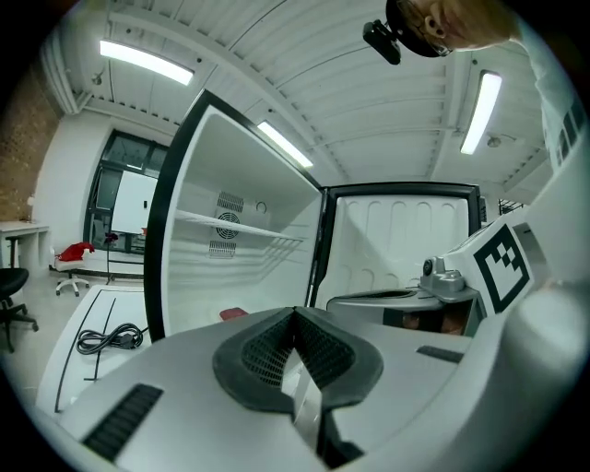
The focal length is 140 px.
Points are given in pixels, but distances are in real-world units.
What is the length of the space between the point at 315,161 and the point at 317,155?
25.1cm

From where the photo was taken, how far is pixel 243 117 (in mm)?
186

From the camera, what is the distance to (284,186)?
392mm

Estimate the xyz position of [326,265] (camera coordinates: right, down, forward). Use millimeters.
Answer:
(92, 79, 390)

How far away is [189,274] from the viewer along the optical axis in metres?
0.317

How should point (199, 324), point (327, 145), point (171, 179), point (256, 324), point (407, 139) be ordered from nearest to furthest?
1. point (256, 324)
2. point (171, 179)
3. point (199, 324)
4. point (407, 139)
5. point (327, 145)

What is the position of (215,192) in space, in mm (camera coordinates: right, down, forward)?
(-225, -129, 358)

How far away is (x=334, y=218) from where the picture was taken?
396 mm

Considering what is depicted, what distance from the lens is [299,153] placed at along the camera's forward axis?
213.4cm

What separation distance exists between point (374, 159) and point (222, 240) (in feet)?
10.252

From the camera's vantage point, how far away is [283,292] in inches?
18.26

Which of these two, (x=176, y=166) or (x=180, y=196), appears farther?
(x=180, y=196)

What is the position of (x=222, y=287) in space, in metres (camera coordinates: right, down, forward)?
(-0.228, 0.158, 0.403)

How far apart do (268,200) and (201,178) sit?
246 millimetres

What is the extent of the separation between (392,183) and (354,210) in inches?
4.87

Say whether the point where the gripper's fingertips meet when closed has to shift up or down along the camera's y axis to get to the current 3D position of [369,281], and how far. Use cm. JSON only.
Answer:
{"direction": "down", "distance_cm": 5.8}

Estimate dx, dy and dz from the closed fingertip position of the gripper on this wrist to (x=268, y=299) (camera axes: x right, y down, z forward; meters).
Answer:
(-0.104, 0.177, 0.383)

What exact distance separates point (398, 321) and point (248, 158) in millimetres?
342

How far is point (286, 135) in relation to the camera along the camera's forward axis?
2106 millimetres

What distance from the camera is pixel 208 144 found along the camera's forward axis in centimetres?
20.3

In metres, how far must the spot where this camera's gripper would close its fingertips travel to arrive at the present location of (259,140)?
0.265

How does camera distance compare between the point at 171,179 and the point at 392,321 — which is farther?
the point at 171,179

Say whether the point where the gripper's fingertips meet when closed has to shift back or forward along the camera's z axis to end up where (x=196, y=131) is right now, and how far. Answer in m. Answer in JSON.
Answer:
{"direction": "forward", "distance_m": 0.026}

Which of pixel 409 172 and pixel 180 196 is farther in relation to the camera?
pixel 409 172

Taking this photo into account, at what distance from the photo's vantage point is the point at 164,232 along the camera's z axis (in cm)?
12.9

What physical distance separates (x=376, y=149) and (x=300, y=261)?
2.756 metres

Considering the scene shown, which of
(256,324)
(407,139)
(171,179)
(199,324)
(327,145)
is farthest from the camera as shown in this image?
(327,145)
